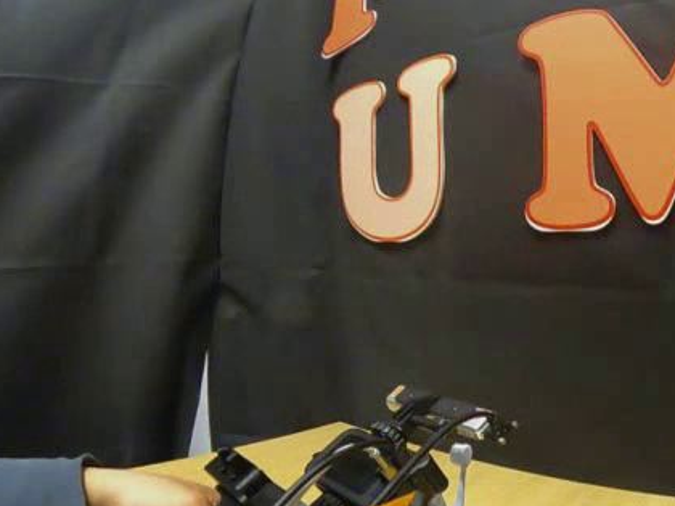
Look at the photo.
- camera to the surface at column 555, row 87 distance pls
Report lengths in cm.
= 55.2
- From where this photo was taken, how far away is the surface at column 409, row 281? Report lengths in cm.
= 77.5
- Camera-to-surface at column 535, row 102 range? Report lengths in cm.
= 58.2
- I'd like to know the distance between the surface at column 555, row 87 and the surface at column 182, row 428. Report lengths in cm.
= 96.6
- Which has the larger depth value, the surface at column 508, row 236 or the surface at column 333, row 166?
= surface at column 333, row 166
